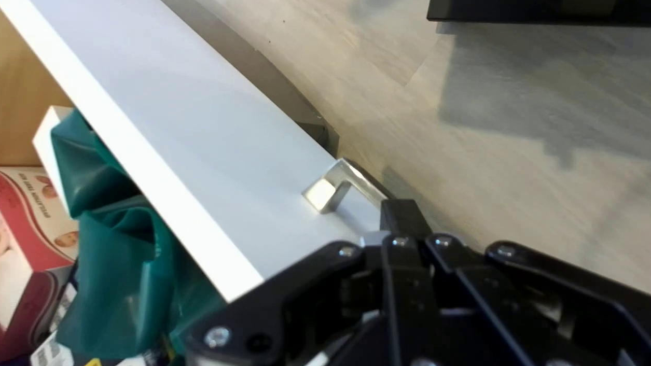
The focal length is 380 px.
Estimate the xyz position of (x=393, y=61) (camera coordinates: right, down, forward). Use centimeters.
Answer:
(17.6, -31.5, 98.3)

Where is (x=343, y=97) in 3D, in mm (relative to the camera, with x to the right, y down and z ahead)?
(49, -240, 1060)

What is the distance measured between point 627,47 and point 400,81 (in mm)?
464

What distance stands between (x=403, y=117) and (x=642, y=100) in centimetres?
48.2

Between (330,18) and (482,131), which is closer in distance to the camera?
(482,131)

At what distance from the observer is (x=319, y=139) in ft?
3.39

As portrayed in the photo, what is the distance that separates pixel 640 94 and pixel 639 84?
19mm

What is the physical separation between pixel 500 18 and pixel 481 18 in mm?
39

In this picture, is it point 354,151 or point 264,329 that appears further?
point 354,151

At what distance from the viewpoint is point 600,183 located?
778mm

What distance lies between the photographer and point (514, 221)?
0.86m

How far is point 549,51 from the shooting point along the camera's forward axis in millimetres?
810

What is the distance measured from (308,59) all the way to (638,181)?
33.03 inches

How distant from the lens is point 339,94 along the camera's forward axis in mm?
1065

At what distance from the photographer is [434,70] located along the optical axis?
933 millimetres

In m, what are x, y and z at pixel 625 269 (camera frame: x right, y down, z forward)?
(0.606, 0.176, 0.764)

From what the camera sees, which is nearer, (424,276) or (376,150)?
(424,276)

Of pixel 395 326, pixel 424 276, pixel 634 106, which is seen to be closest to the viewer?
pixel 395 326

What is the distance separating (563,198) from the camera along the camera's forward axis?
2.663ft

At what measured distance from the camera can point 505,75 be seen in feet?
2.80

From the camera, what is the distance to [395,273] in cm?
10.2

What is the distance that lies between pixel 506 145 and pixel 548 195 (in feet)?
0.46

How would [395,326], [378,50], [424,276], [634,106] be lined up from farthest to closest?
1. [378,50]
2. [634,106]
3. [424,276]
4. [395,326]
